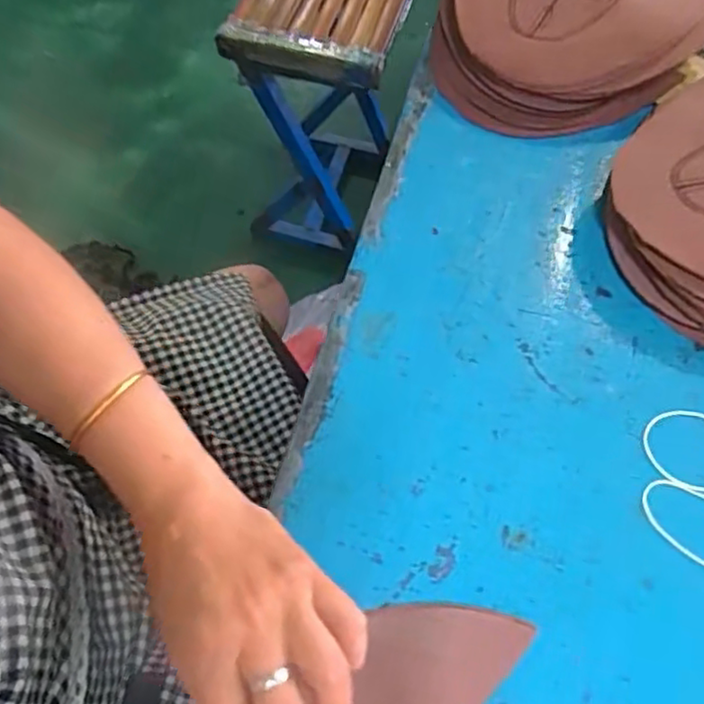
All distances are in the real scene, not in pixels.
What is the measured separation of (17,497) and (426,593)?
227 mm

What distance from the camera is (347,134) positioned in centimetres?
140.7

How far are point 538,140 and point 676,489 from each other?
272 mm

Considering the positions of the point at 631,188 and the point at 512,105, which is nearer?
the point at 631,188

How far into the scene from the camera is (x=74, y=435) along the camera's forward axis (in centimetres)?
36.0

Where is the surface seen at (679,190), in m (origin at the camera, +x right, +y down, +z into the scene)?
(0.207, -0.102, 0.416)

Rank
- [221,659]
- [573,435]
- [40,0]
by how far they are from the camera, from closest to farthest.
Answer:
[221,659], [573,435], [40,0]

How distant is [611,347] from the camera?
0.411m

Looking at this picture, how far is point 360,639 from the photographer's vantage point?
301mm

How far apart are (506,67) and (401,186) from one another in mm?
120

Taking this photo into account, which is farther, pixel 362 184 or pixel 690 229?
pixel 362 184

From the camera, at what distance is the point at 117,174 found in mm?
1451

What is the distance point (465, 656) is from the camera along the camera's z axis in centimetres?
31.6

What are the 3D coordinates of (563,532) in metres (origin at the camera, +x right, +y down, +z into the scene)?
(0.115, 0.098, 0.358)

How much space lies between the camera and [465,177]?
1.563 ft

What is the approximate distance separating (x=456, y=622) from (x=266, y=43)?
0.836 metres

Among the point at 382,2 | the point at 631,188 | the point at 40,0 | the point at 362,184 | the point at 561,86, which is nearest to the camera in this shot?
the point at 631,188

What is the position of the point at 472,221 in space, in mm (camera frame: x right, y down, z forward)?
(82, -90, 452)

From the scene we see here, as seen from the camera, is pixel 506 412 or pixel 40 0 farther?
pixel 40 0

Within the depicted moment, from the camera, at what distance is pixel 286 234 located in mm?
1345

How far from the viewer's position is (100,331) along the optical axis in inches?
14.68

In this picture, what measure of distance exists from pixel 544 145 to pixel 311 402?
271mm

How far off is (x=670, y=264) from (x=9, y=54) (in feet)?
5.615
